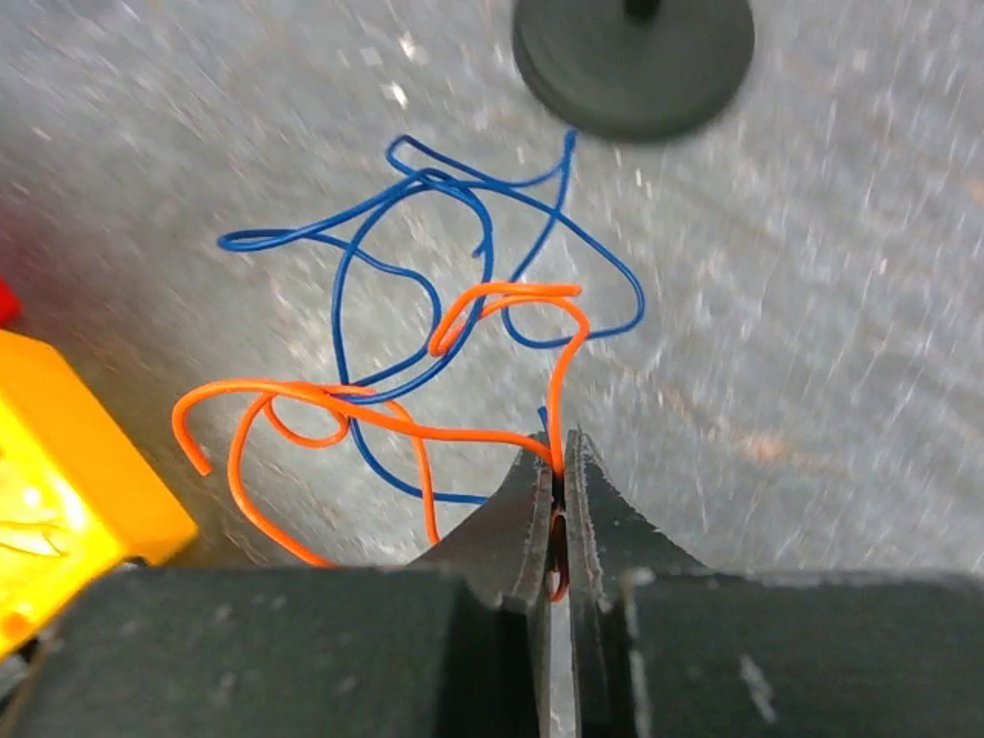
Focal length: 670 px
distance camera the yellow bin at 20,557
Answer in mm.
258

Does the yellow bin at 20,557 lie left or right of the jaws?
left

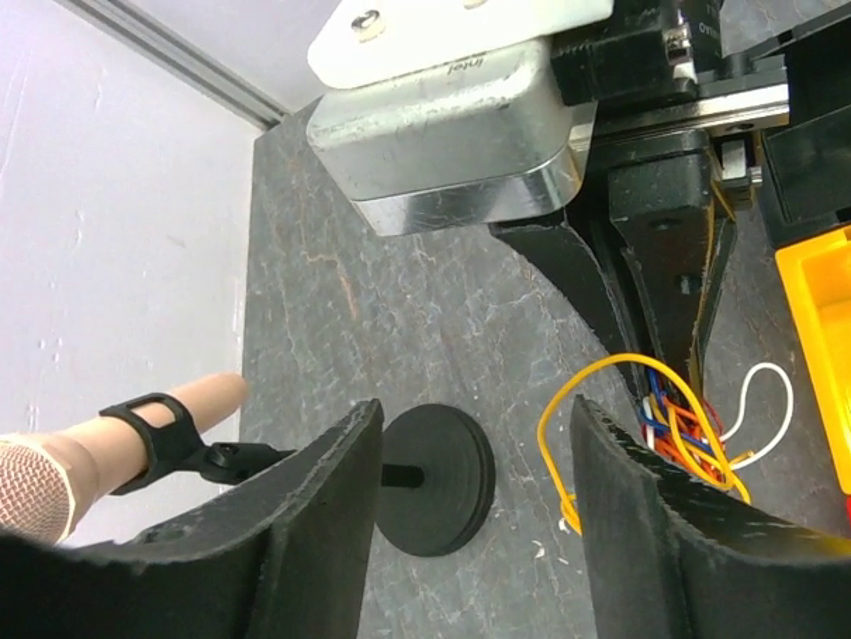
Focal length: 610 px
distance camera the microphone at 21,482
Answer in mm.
218

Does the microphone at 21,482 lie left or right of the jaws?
left

